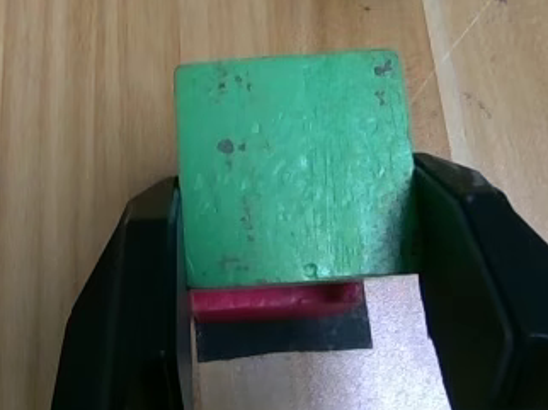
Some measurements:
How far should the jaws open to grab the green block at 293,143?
Roughly 4.1cm.

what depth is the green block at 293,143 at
The green block at 293,143 sits about 11.9cm away.

